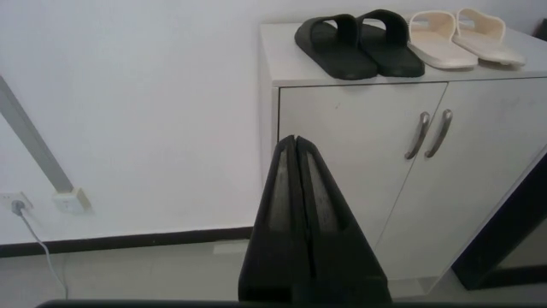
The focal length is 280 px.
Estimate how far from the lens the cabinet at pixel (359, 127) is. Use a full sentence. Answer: From the lens, the cabinet at pixel (359, 127) is about 366 mm away.
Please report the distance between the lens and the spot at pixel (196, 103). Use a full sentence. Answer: The spot at pixel (196, 103) sits 586 mm from the camera.
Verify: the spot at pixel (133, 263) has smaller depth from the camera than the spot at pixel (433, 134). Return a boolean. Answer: false
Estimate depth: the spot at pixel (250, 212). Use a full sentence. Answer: The estimated depth of the spot at pixel (250, 212) from the camera is 818 mm.
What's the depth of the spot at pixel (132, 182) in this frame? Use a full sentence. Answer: The camera sees the spot at pixel (132, 182) at a depth of 699 mm.
